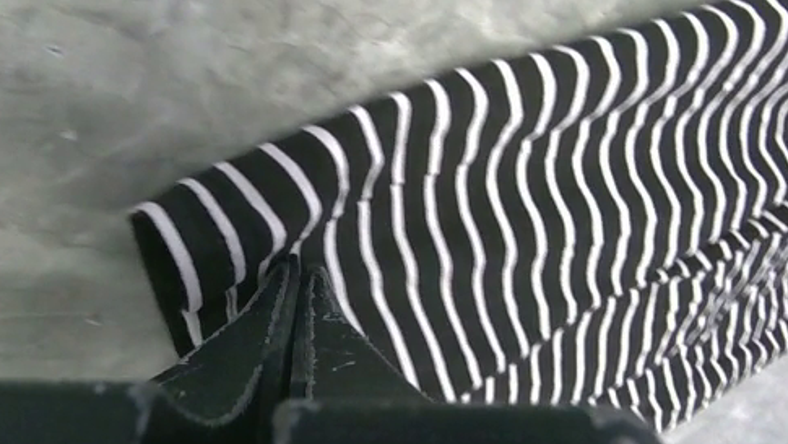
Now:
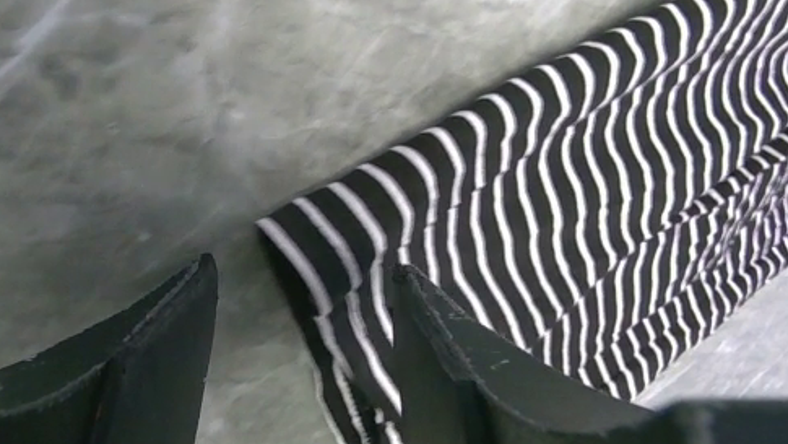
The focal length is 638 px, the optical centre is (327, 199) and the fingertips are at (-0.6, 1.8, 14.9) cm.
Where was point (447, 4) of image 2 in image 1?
out of view
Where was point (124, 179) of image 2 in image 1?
[51, 56]
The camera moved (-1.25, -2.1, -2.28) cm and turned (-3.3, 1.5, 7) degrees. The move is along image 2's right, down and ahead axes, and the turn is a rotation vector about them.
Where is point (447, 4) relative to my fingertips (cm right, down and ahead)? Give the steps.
In image 1: out of view, so can't triangulate
Estimated depth: about 15.5 cm
Right of the camera = (x - centre x) * depth / focal length = (447 - 327) * 15.5 / 638 = 2.9 cm
Down from the camera = (y - centre y) * depth / focal length = (4 - 199) * 15.5 / 638 = -4.7 cm
From the fingertips = (right, down, depth) - fingertips = (2.9, -4.7, 15.5) - (-0.6, 1.8, 14.9) = (3.5, -6.5, 0.6) cm
Is that point where the fingertips would close? no
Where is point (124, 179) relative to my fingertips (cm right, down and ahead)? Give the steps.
In image 1: (51, 56)
Lens distortion: small
Corrected for the turn = (51, 56) rotated by (3.3, -1.5, -7) degrees = (9, 52)
Parallax in y = 52 - 179 = -127 px
Pixels from centre = 52 - 199 = -147 px
Depth = (focal length * move down - pixels from centre * move ahead) / parallax = (638 * (-2.1) - (-147) * (-2.28)) / (-127) = (-1339.8 - 335.16) / (-127) = -1674.96 / (-127) = 13.2 cm
Right of the camera = (x - centre x) * depth / focal length = (124 - 327) * 13.2 / 638 = -4.2 cm
Down from the camera = (y - centre y) * depth / focal length = (179 - 199) * 13.2 / 638 = -0.4 cm
From the fingertips = (right, down, depth) - fingertips = (-4.2, -0.4, 13.2) - (-0.6, 1.8, 14.9) = (-3.6, -2.2, -1.7) cm
Is that point where the fingertips would close? no
